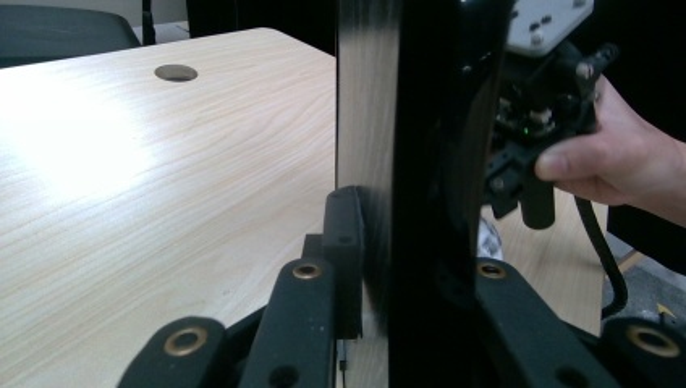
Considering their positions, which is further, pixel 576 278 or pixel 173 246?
pixel 576 278

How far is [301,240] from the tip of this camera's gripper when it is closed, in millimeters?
177

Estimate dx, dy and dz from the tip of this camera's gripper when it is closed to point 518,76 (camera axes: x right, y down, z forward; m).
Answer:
(0.079, -0.067, 0.062)

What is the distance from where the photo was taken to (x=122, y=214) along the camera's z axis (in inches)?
10.37

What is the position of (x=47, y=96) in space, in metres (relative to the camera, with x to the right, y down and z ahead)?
(-0.298, -0.099, 0.351)

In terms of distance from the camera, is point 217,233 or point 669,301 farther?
point 669,301

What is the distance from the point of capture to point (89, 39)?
941 millimetres

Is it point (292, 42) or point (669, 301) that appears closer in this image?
point (292, 42)

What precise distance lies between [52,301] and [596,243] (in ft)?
1.39

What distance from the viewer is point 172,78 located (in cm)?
42.9

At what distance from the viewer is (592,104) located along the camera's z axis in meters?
0.18

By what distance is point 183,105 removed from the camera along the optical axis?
0.39 meters

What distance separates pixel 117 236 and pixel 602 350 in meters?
0.28

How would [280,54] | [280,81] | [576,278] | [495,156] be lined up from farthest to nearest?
[280,54], [280,81], [576,278], [495,156]

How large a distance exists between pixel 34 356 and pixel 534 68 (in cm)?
29.6

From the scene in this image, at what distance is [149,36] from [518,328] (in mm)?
1186

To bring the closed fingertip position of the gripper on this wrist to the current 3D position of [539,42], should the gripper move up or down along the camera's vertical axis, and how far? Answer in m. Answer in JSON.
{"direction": "up", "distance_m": 0.076}

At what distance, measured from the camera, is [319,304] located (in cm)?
6.5

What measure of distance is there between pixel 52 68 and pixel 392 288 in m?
0.49

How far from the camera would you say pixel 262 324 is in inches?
2.39

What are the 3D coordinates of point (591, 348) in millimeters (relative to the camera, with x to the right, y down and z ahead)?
(44, 28, 62)

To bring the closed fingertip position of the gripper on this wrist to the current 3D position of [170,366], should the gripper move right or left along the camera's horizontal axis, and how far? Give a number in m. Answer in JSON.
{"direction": "left", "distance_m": 0.037}

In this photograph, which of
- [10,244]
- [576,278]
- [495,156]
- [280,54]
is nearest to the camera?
[495,156]

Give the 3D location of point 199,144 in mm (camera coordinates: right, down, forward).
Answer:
(-141, -49, 345)

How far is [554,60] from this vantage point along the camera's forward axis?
0.17 m

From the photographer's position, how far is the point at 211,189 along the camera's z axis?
302mm

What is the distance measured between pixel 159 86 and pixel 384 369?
441mm
